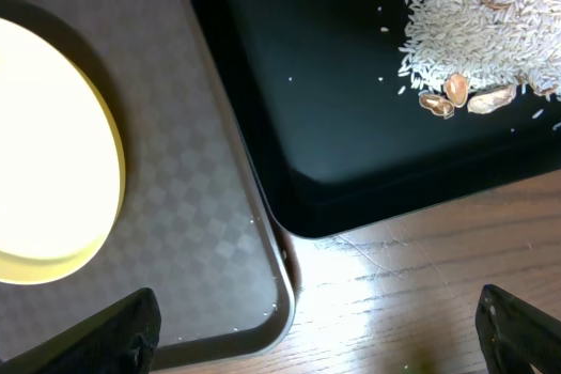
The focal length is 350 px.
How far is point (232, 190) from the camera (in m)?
0.243
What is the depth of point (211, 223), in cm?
25.1
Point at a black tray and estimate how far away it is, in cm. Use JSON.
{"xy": [360, 159], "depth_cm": 22.7}
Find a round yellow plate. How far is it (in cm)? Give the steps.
Location: (47, 144)
Edge pixels: (48, 43), (48, 281)
Apparent span = 281 − 43 = 238 px
True span ≈ 17.7 cm
Distance from the camera = focal length × true span / apparent span = 350 × 17.7 / 238 = 26.0 cm
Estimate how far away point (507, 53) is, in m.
0.199
